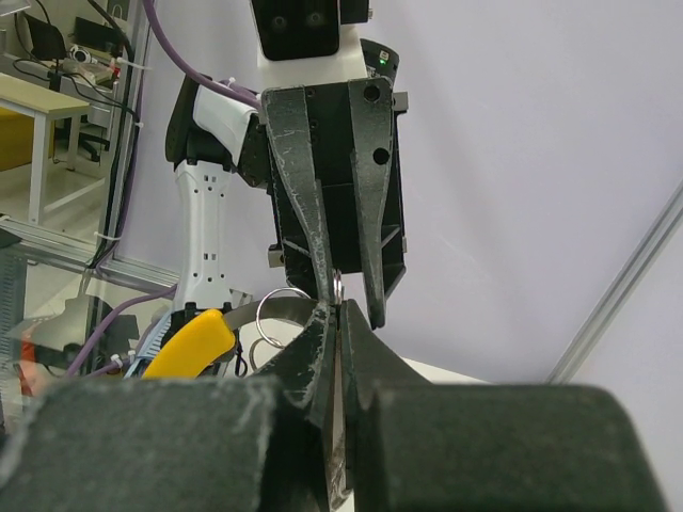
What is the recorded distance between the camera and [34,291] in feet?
2.65

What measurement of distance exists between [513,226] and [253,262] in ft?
1.71

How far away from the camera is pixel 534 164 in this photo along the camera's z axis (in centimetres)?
76.7

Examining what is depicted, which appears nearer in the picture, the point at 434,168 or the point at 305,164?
the point at 305,164

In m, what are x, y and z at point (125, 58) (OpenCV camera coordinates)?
(-0.344, -0.317, 0.649)

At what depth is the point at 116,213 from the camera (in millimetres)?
766

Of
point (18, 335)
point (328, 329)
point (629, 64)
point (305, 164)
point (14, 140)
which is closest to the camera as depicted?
point (328, 329)

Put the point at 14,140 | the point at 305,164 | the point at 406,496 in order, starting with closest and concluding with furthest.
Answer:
the point at 406,496
the point at 305,164
the point at 14,140

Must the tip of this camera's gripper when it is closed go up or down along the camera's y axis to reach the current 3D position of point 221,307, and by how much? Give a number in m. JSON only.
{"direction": "down", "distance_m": 0.045}

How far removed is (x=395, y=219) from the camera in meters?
0.22

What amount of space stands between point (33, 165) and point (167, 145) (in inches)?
62.93

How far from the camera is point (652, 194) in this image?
2.605ft

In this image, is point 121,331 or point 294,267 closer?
point 294,267

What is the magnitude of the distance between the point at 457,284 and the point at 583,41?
1.580 feet

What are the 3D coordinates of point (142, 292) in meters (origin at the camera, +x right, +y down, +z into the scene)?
(-0.383, 0.065, 0.788)

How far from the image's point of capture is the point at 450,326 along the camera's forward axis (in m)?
0.90

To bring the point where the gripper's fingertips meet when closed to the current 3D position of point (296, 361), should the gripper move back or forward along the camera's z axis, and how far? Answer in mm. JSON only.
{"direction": "back", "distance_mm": 60}

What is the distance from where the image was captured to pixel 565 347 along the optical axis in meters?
0.93

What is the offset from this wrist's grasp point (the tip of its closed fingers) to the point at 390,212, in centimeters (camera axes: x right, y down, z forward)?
(2.6, -4.2, 7.2)

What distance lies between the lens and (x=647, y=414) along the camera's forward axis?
73.4 centimetres

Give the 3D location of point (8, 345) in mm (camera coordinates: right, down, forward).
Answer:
(-669, 172, 820)

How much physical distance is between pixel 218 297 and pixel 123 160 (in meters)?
0.37

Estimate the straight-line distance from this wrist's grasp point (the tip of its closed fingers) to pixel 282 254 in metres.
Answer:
0.09

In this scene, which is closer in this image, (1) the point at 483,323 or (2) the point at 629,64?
(2) the point at 629,64

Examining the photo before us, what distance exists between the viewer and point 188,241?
20.80 inches

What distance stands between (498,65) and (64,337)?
3.085 feet

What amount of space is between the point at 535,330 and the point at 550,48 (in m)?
0.56
